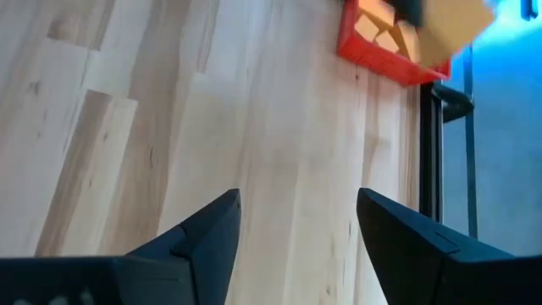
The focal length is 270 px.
In the tool frame, the up-or-down offset from the tool line to the red tray seen at (378,42) is 66 mm up.
Relative to the end effector, the red tray seen at (378,42) falls on the right.
The along-axis distance from the fingertips to the red tray seen at (378,42) works out to 283 mm.
